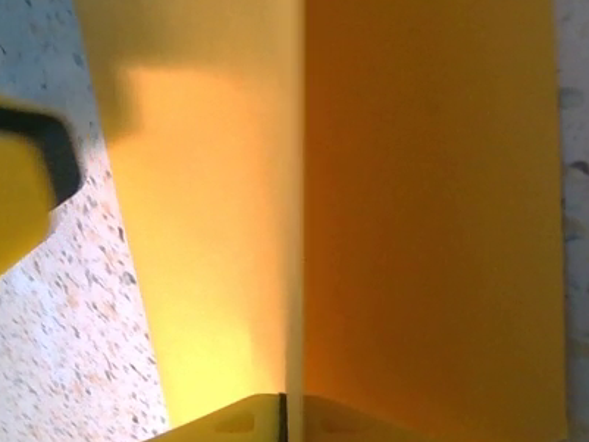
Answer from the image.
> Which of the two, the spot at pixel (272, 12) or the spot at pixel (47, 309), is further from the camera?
spot at pixel (47, 309)
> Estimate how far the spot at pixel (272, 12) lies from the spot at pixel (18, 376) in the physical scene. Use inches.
7.7
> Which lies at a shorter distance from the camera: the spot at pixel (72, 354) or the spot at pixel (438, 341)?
spot at pixel (438, 341)
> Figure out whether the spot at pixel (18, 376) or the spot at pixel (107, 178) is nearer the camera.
spot at pixel (107, 178)
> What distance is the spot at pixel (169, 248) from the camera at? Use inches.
5.0
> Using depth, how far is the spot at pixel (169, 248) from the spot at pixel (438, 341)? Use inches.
2.6
